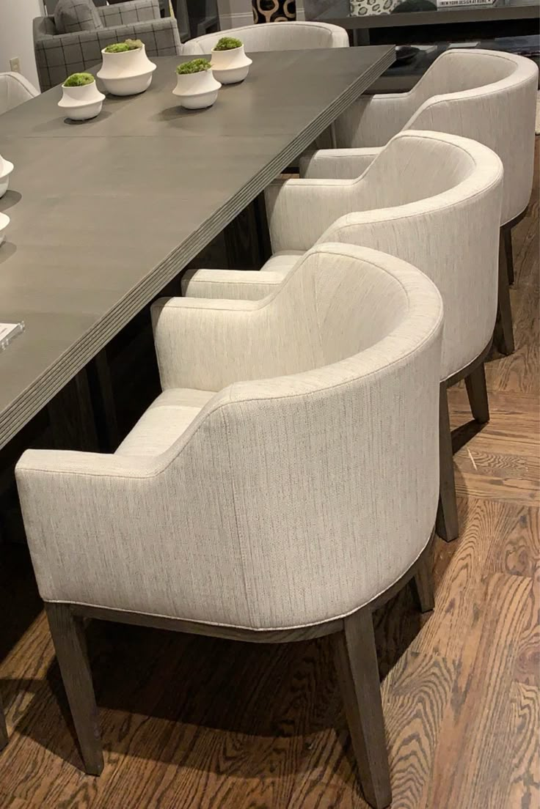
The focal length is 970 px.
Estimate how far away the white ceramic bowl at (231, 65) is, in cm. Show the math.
Edge pixels: (210, 61), (252, 61)
Physical span ≈ 12.9 cm
Apparent span = 252 - 210 = 42 px
Depth = focal length · physical span / apparent span = 970 · 12.9 / 42 = 297.9 cm
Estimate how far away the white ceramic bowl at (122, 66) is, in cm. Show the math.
Edge pixels: (98, 70), (155, 70)
Physical span ≈ 16.9 cm
Apparent span = 155 - 98 = 57 px
Depth = focal length · physical span / apparent span = 970 · 16.9 / 57 = 287.6 cm
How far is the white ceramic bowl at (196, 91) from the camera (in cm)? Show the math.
Edge pixels: (173, 89), (219, 89)
Physical span ≈ 13.0 cm
Apparent span = 219 - 173 = 46 px
Depth = focal length · physical span / apparent span = 970 · 13.0 / 46 = 274.1 cm
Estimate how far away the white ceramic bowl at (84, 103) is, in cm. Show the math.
Edge pixels: (59, 100), (103, 100)
Physical span ≈ 12.5 cm
Apparent span = 103 - 59 = 44 px
Depth = focal length · physical span / apparent span = 970 · 12.5 / 44 = 275.6 cm
